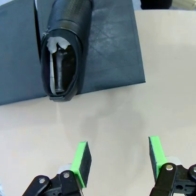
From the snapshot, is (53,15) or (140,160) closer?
(53,15)

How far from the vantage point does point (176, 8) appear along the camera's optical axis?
4.216 ft

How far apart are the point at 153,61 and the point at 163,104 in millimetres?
117

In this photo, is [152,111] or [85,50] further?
[152,111]

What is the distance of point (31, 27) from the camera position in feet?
1.150

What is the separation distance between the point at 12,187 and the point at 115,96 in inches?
16.84

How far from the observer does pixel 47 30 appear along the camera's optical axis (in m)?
0.280

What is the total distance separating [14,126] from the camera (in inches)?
17.63

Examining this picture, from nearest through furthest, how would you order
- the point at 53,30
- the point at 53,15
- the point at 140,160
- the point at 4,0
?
1. the point at 53,30
2. the point at 53,15
3. the point at 140,160
4. the point at 4,0

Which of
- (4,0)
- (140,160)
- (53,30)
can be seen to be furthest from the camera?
(4,0)

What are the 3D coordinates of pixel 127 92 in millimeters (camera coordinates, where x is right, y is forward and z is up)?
(76, 427, 16)

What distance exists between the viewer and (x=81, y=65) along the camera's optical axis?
1.009 feet

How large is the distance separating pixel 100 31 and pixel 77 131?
25.0cm

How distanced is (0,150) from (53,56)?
344 mm

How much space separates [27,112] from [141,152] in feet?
1.069

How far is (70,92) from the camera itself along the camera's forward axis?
300 mm

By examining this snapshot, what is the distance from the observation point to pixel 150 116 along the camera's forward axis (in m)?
0.420

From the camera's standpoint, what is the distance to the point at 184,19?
423 mm

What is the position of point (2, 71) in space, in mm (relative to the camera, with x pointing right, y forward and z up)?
(-236, 375, 65)

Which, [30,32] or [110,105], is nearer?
[30,32]

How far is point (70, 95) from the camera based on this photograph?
308 millimetres

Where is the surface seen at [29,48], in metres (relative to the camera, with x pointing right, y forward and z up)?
(-0.158, 0.361, 0.113)

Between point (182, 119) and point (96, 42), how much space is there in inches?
11.50
